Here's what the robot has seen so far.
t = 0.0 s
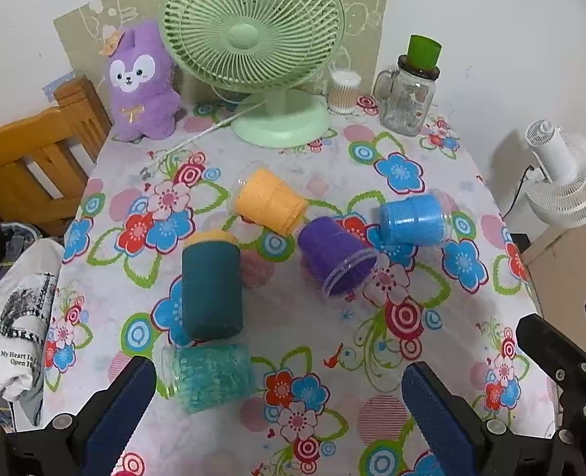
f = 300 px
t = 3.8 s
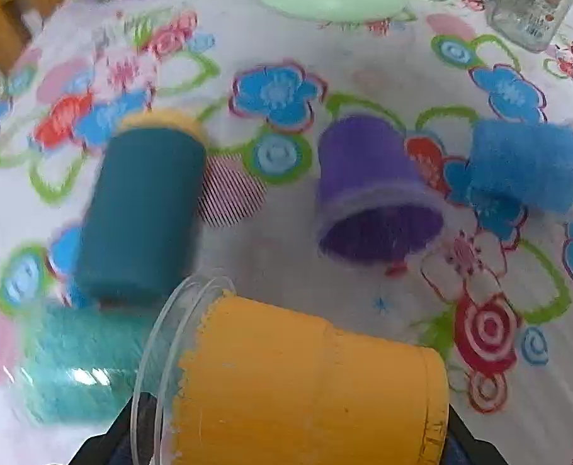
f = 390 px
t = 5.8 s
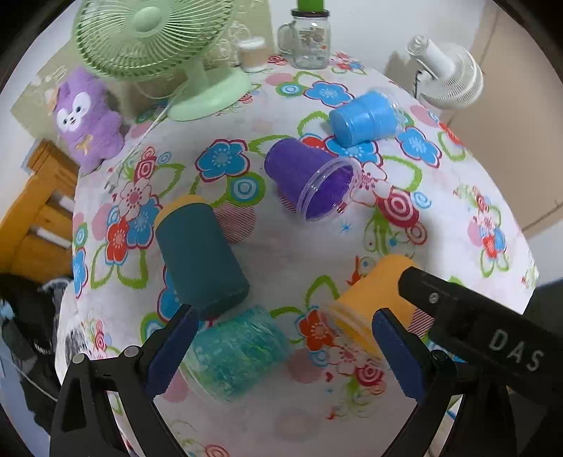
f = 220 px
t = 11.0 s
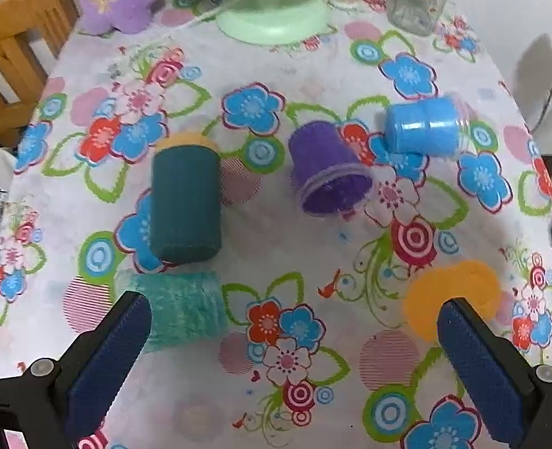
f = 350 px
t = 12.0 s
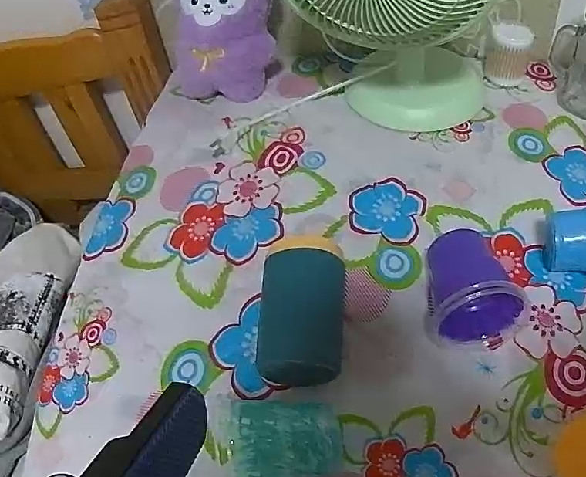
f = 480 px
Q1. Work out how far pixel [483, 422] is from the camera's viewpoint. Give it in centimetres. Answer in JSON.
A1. {"estimate_cm": 31.6}

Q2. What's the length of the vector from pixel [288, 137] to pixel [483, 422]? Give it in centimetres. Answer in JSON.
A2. {"estimate_cm": 37.2}

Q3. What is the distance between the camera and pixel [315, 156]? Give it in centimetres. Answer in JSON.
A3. {"estimate_cm": 51.6}

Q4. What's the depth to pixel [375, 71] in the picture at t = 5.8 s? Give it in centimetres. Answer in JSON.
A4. {"estimate_cm": 33.2}

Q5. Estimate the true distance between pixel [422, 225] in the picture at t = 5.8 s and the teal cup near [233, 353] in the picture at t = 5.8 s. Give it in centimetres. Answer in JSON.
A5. {"estimate_cm": 23.6}

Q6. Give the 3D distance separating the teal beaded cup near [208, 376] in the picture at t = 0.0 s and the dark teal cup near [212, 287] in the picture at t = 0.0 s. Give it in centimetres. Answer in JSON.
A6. {"estimate_cm": 9.0}

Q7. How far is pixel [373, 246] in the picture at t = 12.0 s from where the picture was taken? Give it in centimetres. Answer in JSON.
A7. {"estimate_cm": 42.9}

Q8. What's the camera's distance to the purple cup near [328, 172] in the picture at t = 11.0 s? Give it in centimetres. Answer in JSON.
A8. {"estimate_cm": 27.5}

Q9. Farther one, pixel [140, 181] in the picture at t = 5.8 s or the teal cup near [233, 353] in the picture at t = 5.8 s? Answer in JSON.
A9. {"estimate": "pixel [140, 181] in the picture at t = 5.8 s"}

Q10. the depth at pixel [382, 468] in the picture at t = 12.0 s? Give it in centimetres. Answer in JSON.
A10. {"estimate_cm": 31.2}

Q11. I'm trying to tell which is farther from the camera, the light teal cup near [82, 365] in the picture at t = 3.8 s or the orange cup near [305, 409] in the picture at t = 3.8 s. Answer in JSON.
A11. {"estimate": "light teal cup"}

